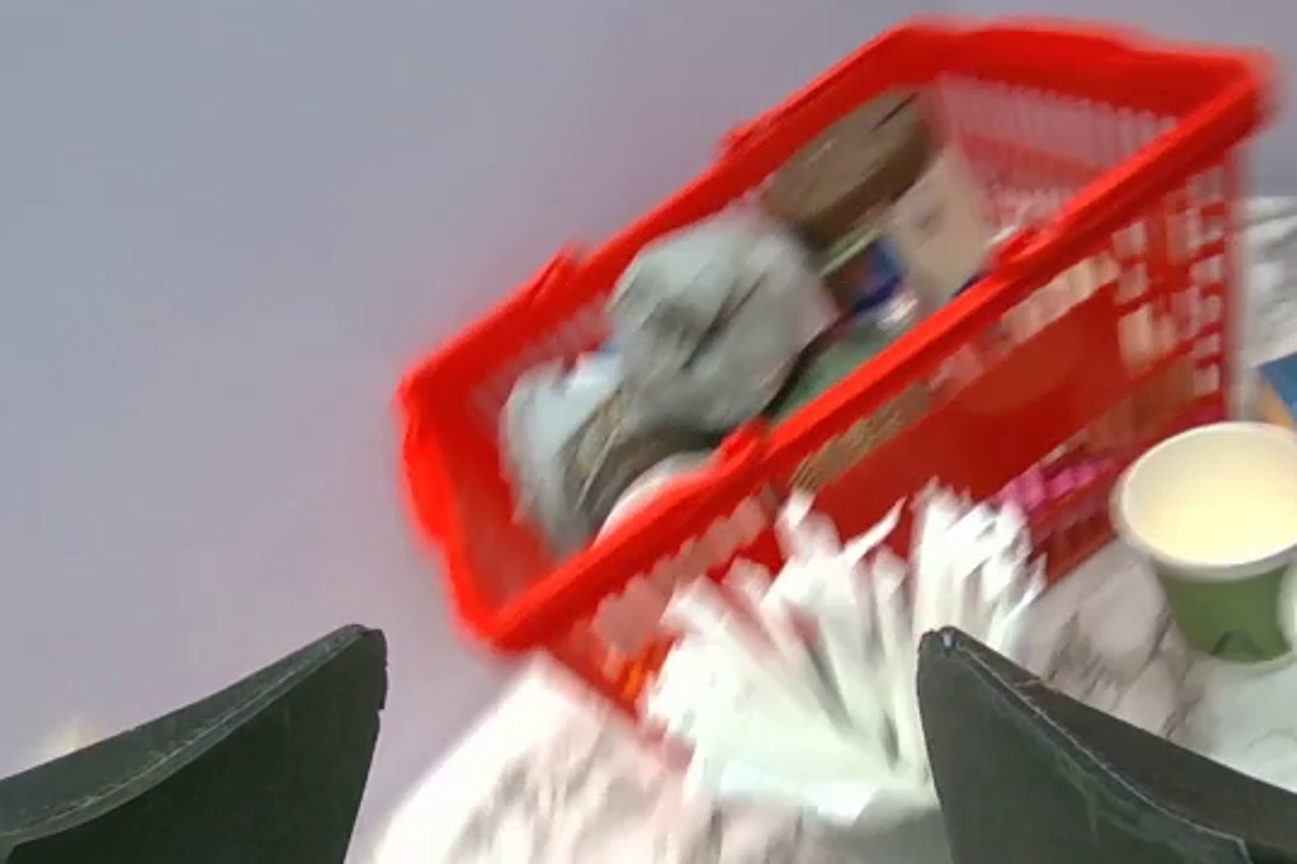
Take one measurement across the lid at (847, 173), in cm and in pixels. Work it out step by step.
Physical size ≈ 10.3 cm
Edge pixels: (785, 219), (924, 118)
Size in the image = √((924 − 785)² + (219 − 118)²) = 172 px
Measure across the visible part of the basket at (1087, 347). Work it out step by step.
Physical size ≈ 42.7 cm
Edge pixels: (469, 627), (1267, 114)
Size in the image = √((1267 − 469)² + (627 − 114)²) = 949 px
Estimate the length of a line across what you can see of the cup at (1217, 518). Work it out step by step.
Physical size ≈ 11.0 cm
Edge pixels: (1182, 633), (1248, 423)
Size in the image = √((1248 − 1182)² + (633 − 423)²) = 220 px
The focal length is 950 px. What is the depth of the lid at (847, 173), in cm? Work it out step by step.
Depth = focal length × physical size / size in the image = 950 × 10.3 / 172 = 56.9 cm
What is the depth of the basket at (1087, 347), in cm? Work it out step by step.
Depth = focal length × physical size / size in the image = 950 × 42.7 / 949 = 42.7 cm
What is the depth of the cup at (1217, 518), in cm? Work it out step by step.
Depth = focal length × physical size / size in the image = 950 × 11.0 / 220 = 47.5 cm
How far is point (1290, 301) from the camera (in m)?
0.645
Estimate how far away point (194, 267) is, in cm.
56.8
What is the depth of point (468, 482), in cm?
58.3
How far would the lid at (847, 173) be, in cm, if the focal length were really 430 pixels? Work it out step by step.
Depth = focal length × physical size / size in the image = 430 × 10.3 / 172 = 25.8 cm
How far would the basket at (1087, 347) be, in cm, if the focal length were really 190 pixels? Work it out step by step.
Depth = focal length × physical size / size in the image = 190 × 42.7 / 949 = 8.5 cm
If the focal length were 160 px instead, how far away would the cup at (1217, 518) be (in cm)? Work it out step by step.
Depth = focal length × physical size / size in the image = 160 × 11.0 / 220 = 8.0 cm
